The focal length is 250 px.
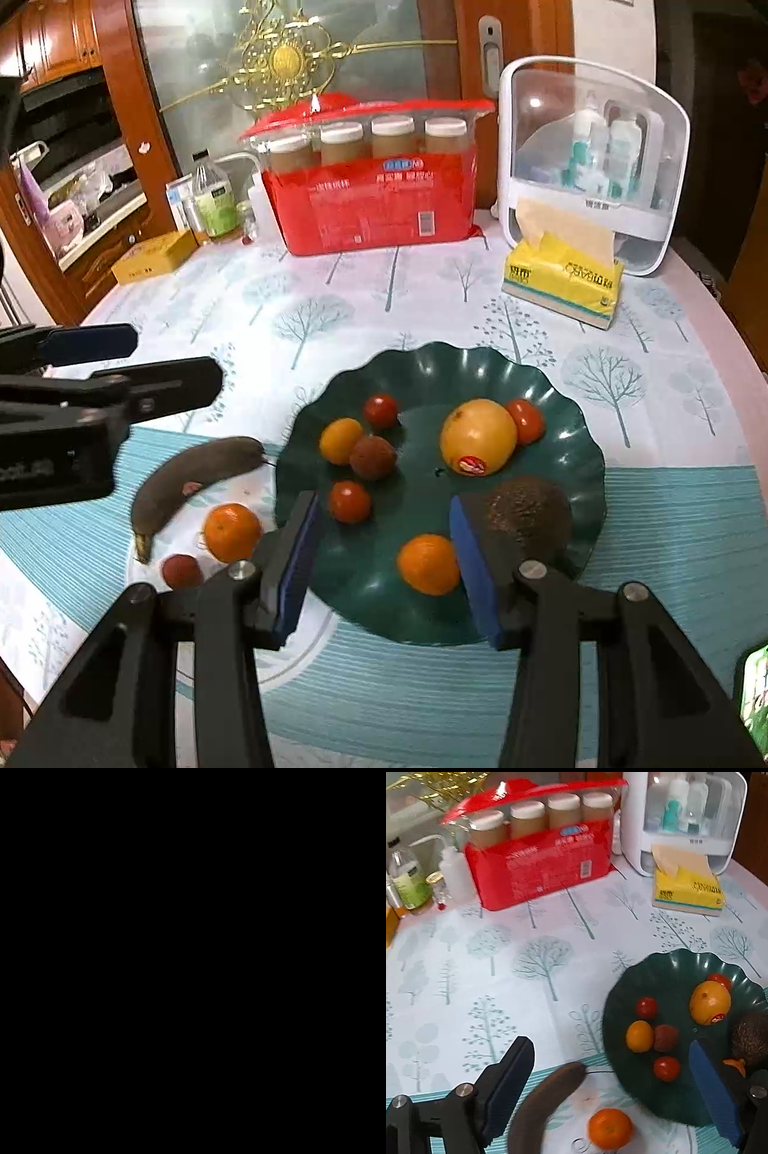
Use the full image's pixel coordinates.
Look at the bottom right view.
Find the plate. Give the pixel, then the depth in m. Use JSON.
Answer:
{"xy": [619, 1026], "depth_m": 0.284}

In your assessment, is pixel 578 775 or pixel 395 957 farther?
pixel 578 775

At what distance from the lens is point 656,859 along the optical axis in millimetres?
420

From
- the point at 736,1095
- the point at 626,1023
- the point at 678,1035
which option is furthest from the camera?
the point at 626,1023

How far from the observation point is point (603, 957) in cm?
37.5

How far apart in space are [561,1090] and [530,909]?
341 mm

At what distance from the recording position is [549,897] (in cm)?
48.8

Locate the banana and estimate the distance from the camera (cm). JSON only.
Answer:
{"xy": [546, 1114], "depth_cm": 21.7}

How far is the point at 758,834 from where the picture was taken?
1451 millimetres

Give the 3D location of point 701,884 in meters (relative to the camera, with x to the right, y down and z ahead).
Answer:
(0.223, -0.149, 0.399)

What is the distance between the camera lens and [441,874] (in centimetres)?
48.5

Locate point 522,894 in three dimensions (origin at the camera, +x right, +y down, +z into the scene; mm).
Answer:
(-109, -134, 463)

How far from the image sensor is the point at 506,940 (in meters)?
0.417

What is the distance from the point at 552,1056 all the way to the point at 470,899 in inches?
15.89

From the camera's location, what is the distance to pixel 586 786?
36.2cm

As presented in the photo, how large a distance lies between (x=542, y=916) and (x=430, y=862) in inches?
12.74

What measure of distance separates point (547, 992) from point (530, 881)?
0.741 feet

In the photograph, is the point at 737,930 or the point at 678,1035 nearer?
the point at 678,1035

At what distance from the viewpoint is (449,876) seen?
46.0cm
